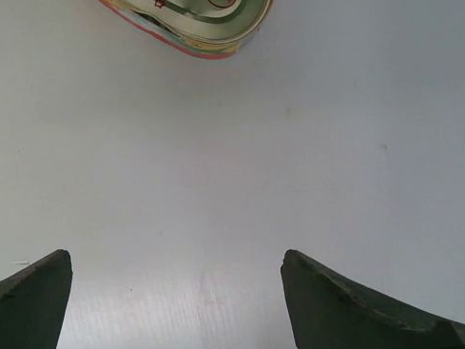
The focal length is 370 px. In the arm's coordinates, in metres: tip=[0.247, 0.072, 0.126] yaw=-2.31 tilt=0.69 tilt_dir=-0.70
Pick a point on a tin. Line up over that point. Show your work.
Tin: at (187, 8)
Going straight down, the gripper lands at: (182, 204)
Gap right in the image ≈ 0.003 m
Gap up in the image ≈ 0.118 m
Image right, in the arm's axes = (cos(yaw), sin(yaw)) = (cos(-2.31), sin(-2.31)) = (-0.674, -0.739)
Image up, in the arm's axes = (-sin(yaw), cos(yaw)) = (0.739, -0.674)
Move = gap right * image right + gap up * image up = 0.003 * (-0.674, -0.739) + 0.118 * (0.739, -0.674) = (0.085, -0.082) m
New position = tip + move = (0.247, 0.072) + (0.085, -0.082) = (0.332, -0.010) m
Distance to move = sqrt(0.085^2 + (-0.082)^2) = 0.118 m
Lined up before moving (within 0.02 m)? 0.118 >= 0.02, so no
